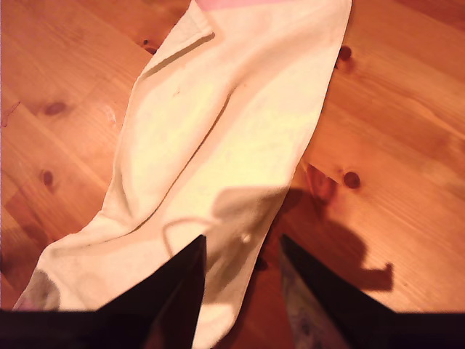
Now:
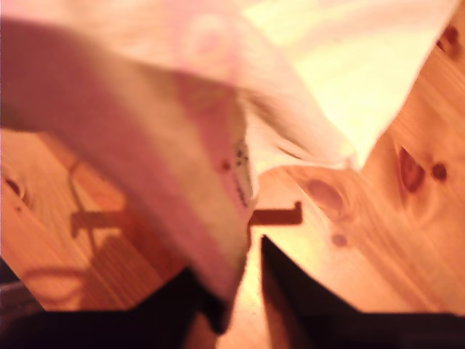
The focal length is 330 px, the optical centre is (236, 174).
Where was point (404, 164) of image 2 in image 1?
[314, 180]
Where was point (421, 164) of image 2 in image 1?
[331, 176]
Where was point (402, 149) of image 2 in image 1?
[309, 166]
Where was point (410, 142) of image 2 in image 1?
[317, 158]
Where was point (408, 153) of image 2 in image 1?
[317, 168]
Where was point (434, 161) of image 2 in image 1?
[344, 170]
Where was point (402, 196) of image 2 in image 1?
[316, 211]
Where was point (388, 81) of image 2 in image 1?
[288, 107]
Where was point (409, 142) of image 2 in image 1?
[316, 158]
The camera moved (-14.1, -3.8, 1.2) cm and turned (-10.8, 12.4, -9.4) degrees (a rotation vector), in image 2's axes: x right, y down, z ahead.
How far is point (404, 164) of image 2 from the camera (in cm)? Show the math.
In image 1: (314, 180)
Lens distortion: small
Corrected for the turn = (314, 180) rotated by (10.8, -12.4, 9.4) degrees = (245, 125)
Disparity in x = 245 − 404 = -159 px
Pixels from centre = 245 − 236 = 9 px
Depth = (focal length × move right − pixels from centre × move ahead) ÷ disparity = (330 × (-14.1) − 9 × 1.2) ÷ (-159) = (-4653 − 10.8) ÷ (-159) = -4663.8 ÷ (-159) = 29.3 cm
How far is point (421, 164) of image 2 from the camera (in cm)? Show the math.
In image 1: (331, 176)
Lens distortion: small
Corrected for the turn = (331, 176) rotated by (10.8, -12.4, 9.4) degrees = (261, 124)
Disparity in x = 261 − 421 = -160 px
Pixels from centre = 261 − 236 = 25 px
Depth = (focal length × move right − pixels from centre × move ahead) ÷ disparity = (330 × (-14.1) − 25 × 1.2) ÷ (-160) = (-4653 − 30) ÷ (-160) = -4683 ÷ (-160) = 29.3 cm
